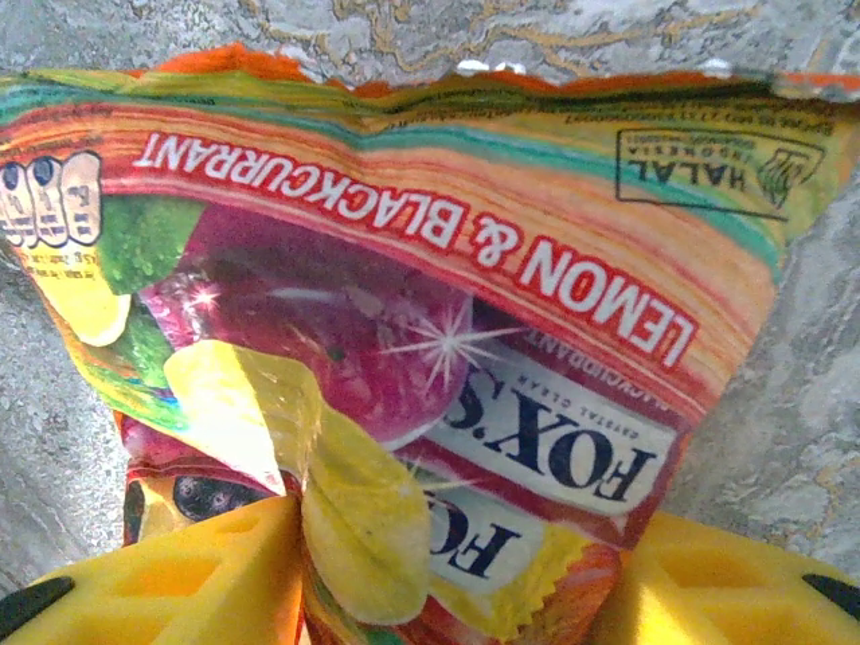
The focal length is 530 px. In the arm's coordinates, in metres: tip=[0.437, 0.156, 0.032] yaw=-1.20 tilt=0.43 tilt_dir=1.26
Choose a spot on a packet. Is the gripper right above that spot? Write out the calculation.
Packet: pixel (444, 269)
Going straight down, the gripper lands at: (437, 521)
Offset right in the picture ≈ 0.011 m
Offset up in the picture ≈ 0.047 m
Picture right, in the arm's axes = (cos(yaw), sin(yaw)) = (cos(-1.20), sin(-1.20)) = (0.362, -0.932)
Picture up, in the arm's axes = (-sin(yaw), cos(yaw)) = (0.932, 0.362)
Move = offset right × picture right + offset up × picture up = 0.011 × (0.362, -0.932) + 0.047 × (0.932, 0.362) = (0.048, 0.007) m
Goal = tip + move = (0.437, 0.156) + (0.048, 0.007) = (0.485, 0.163) m
Length of the move = √(0.048² + 0.007²) = 0.049 m
Lined up (within 0.02 m)? 0.049 ≥ 0.02, so no
